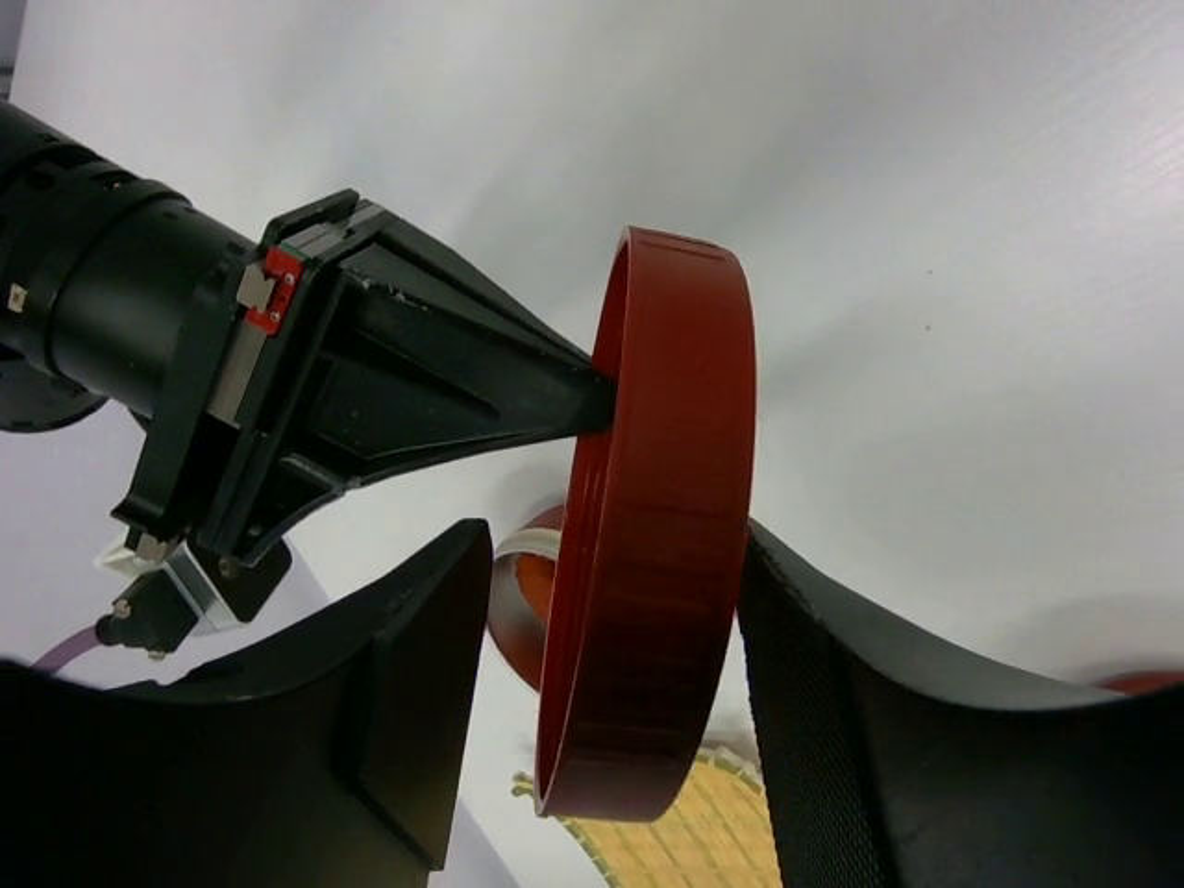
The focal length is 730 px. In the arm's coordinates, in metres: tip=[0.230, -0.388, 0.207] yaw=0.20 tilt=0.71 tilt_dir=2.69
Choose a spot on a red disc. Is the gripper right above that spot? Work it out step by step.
Red disc: at (655, 526)
Spot straight below the gripper: (879, 316)
Error right in the picture ≈ 0.029 m (measured in the arm's xy plane; from this camera angle, the point appears left of the landing spot)
Error up in the picture ≈ 0.028 m (measured in the arm's xy plane; from this camera angle, the point appears below the landing spot)
Picture right, in the arm's axes = (cos(yaw), sin(yaw)) = (cos(0.20), sin(0.20)) = (0.980, 0.199)
Picture up, in the arm's axes = (-sin(yaw), cos(yaw)) = (-0.199, 0.980)
Move = error right × picture right + error up × picture up = 0.029 × (0.980, 0.199) + 0.028 × (-0.199, 0.980) = (0.023, 0.033) m
Target = tip + move = (0.230, -0.388) + (0.023, 0.033) = (0.253, -0.355) m
Length of the move = √(0.023² + 0.033²) = 0.040 m
Lined up (within 0.02 m)? 0.040 ≥ 0.02, so no
